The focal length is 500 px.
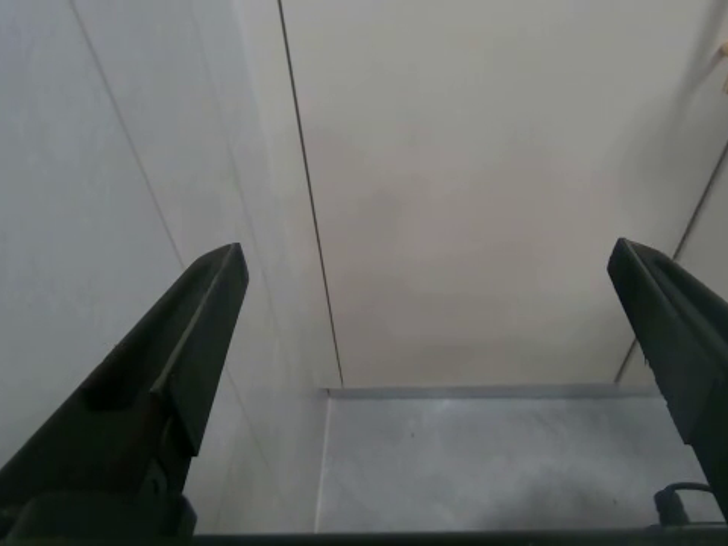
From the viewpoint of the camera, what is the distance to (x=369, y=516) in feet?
2.121

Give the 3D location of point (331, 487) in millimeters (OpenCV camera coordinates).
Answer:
(-43, 291, 671)

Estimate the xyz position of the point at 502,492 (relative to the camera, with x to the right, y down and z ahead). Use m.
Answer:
(0.190, 0.298, 0.659)

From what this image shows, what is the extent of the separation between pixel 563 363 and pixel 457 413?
0.563 ft

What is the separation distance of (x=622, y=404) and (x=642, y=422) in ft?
0.119

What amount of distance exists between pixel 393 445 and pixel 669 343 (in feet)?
2.120

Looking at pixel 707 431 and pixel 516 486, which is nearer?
pixel 707 431

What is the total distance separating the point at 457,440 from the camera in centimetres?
70.6

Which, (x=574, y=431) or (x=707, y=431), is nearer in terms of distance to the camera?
(x=707, y=431)

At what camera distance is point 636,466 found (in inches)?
26.39

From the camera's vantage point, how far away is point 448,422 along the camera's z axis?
724 millimetres

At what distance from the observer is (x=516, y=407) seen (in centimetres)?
73.5

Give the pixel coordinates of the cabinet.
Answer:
[501,197]

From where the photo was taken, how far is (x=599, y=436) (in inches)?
27.57

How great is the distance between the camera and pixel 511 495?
655 mm

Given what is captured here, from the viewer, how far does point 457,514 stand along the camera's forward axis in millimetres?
644

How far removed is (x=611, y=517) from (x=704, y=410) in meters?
0.684
